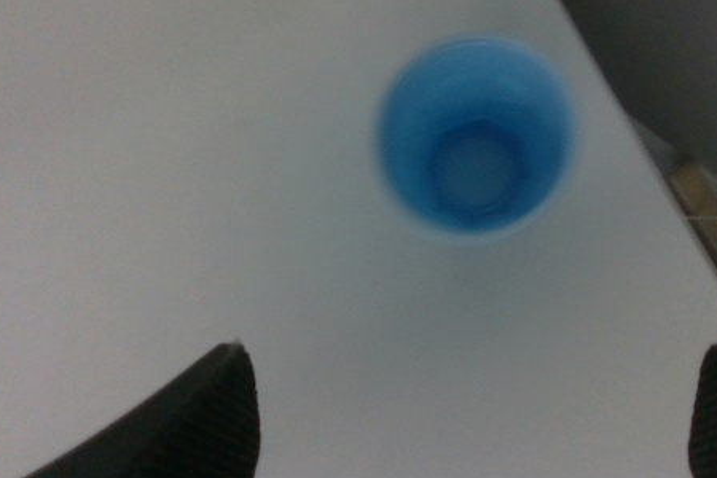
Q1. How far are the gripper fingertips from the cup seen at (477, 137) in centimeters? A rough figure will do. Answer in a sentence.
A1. The gap from the gripper tips to the cup seen at (477, 137) is around 21 centimeters.

